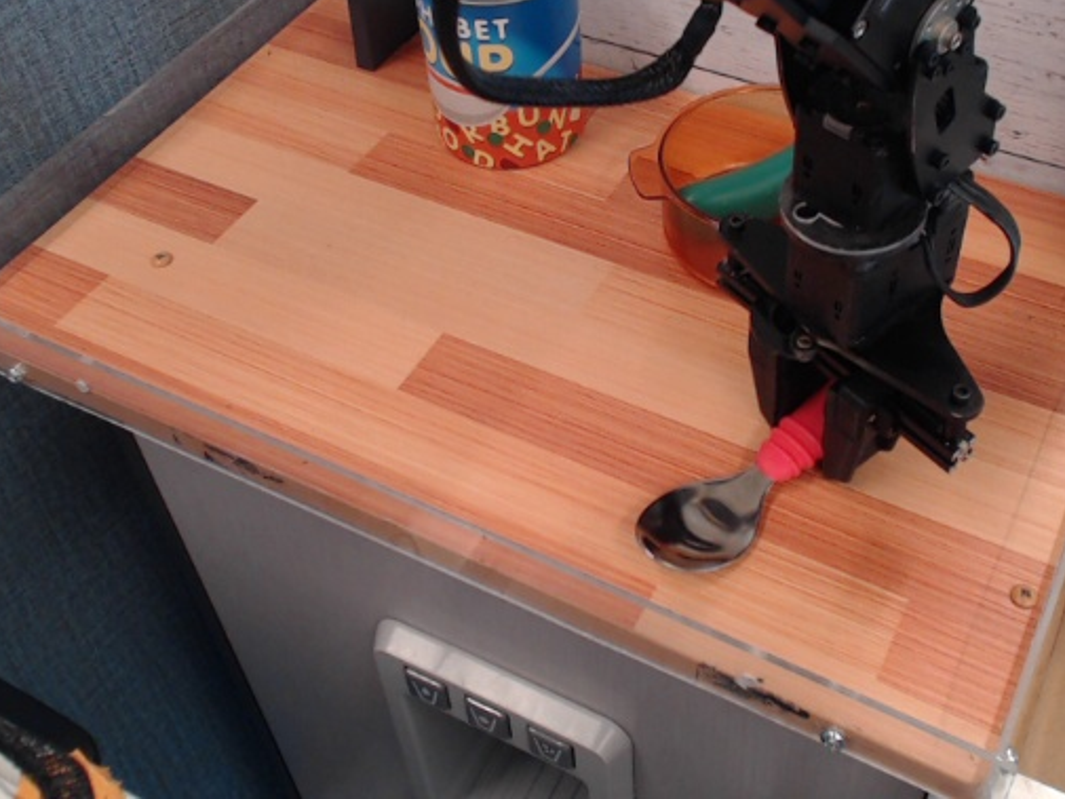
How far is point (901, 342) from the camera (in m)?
0.375
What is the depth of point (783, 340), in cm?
40.2
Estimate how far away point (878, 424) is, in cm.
38.7
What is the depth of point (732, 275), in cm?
42.1
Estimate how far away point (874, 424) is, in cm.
38.5
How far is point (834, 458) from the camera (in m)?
0.409
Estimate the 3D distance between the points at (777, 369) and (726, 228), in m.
0.048
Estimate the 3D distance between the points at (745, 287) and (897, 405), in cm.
6.5
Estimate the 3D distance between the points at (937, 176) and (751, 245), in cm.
8.6
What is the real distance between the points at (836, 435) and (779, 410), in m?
0.034
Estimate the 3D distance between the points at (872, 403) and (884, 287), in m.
0.037
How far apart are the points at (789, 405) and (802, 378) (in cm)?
1.2
